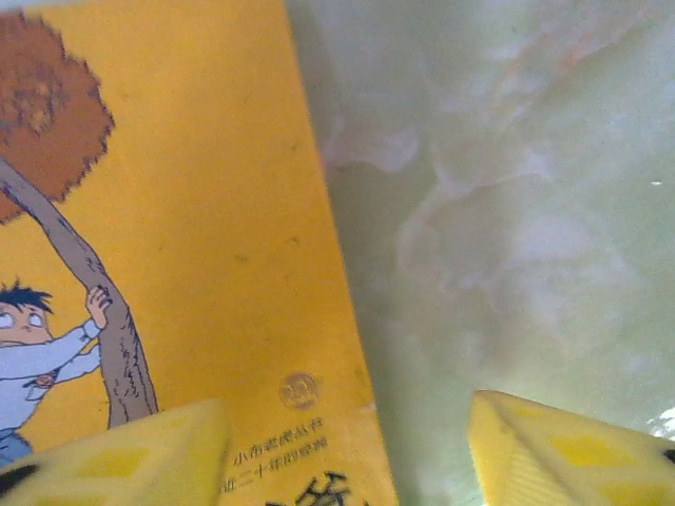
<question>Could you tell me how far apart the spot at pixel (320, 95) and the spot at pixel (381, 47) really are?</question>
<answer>about 2.0 cm</answer>
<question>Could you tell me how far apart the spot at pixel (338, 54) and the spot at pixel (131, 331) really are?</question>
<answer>about 8.9 cm</answer>
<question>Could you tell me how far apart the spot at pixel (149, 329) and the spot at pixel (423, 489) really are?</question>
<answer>about 8.9 cm</answer>
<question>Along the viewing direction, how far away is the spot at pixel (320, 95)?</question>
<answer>about 11.3 cm</answer>
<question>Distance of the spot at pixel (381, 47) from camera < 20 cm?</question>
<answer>yes</answer>
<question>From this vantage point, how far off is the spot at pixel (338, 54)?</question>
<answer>about 10.9 cm</answer>
